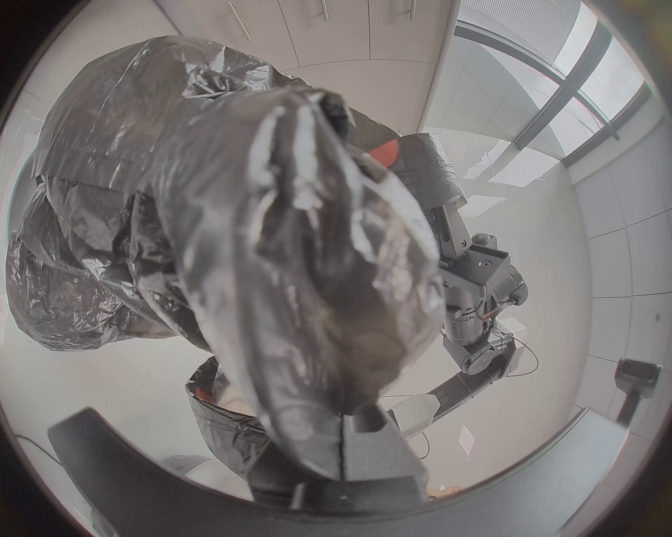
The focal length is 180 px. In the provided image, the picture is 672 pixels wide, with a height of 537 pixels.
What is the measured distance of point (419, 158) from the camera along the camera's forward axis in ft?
0.372

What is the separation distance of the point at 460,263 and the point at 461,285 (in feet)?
0.075

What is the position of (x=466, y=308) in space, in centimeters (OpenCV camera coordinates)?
(14.4, 4.3, 17.1)

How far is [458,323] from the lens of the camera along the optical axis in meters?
0.189

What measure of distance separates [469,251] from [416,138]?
0.115 meters

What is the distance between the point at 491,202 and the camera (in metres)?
1.014

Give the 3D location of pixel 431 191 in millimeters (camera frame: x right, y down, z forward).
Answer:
(69, -57, 116)

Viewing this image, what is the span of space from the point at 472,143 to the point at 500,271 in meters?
1.706

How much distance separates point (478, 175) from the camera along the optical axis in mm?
1044

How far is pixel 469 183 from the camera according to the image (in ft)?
3.439

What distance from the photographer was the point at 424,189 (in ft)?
0.381

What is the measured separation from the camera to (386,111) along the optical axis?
0.562m

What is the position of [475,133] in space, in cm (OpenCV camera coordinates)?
(120.6, -117.9, 107.8)

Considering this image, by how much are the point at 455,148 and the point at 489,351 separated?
1554 millimetres

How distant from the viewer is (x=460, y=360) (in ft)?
0.694

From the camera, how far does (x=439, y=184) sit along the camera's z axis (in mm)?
114
